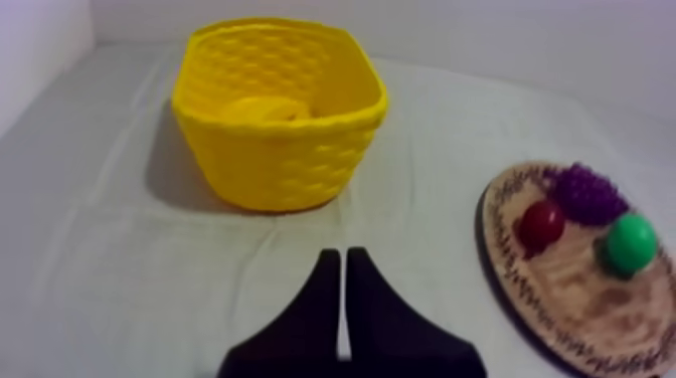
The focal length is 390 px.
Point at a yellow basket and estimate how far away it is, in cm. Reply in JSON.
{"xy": [282, 151], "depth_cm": 31.1}
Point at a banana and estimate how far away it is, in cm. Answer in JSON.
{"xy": [267, 109], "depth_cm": 50.5}
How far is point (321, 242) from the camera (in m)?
0.369
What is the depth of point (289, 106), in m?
0.517
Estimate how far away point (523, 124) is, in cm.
61.2
